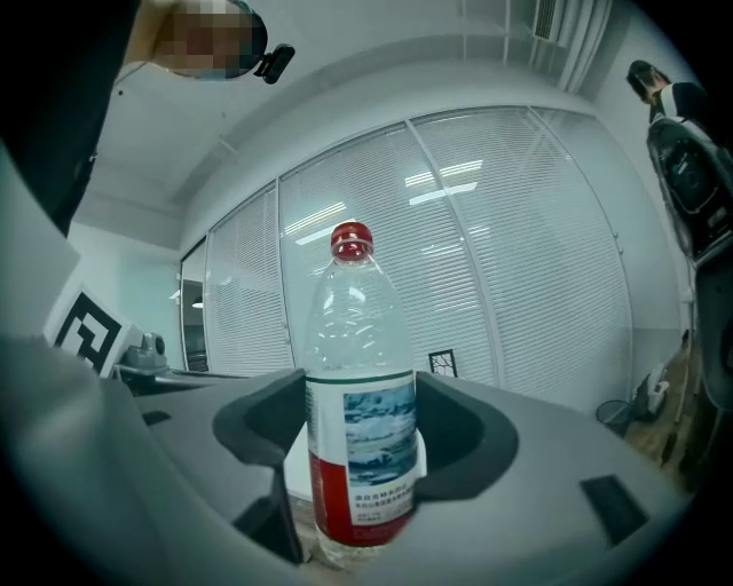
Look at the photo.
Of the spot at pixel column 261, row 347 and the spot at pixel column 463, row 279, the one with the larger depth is the spot at pixel column 261, row 347.
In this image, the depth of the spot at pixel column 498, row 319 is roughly 668 mm.
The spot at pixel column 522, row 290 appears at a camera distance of 646 mm.
